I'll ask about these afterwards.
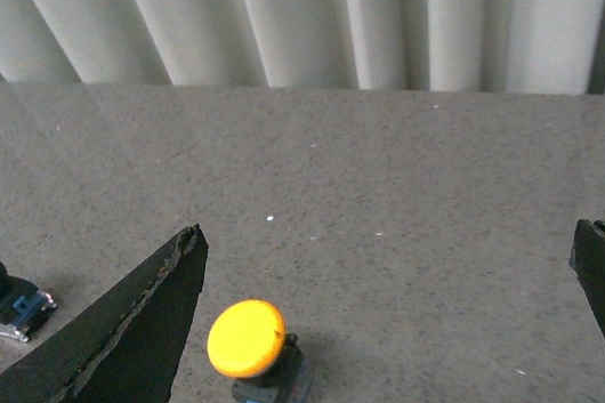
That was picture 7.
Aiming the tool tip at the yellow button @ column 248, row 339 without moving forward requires 52 mm to the left and 127 mm down.
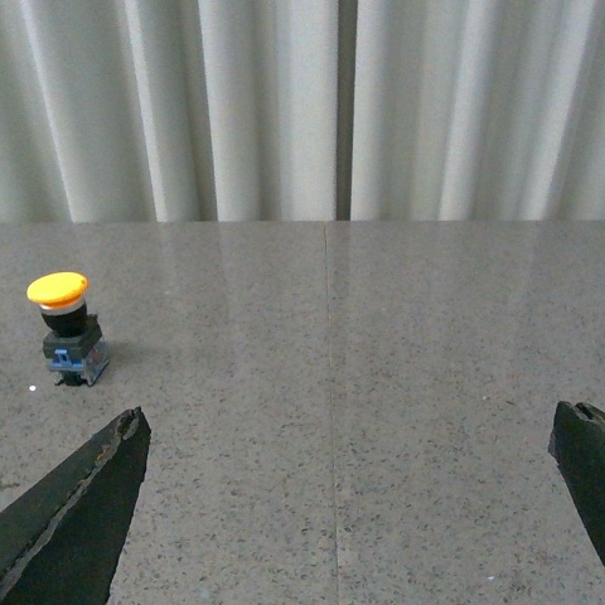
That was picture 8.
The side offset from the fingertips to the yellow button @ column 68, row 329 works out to 164 mm to the left.
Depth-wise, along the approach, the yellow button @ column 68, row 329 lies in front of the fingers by 213 mm.
